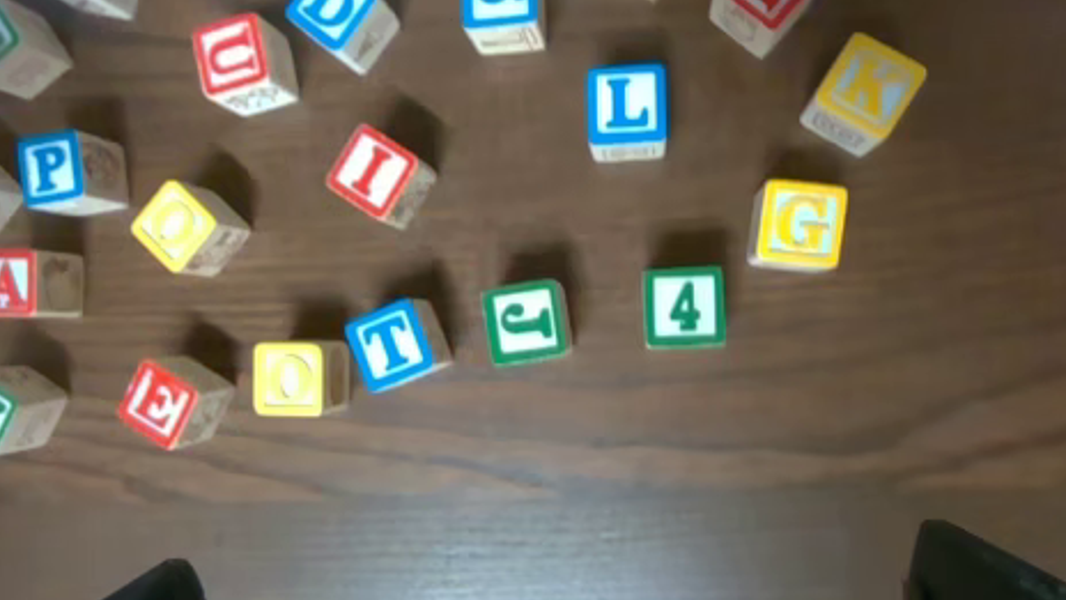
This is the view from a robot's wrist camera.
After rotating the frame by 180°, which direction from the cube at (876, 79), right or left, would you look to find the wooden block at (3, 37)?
right

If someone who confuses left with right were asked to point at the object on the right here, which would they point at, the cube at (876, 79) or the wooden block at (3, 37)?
the wooden block

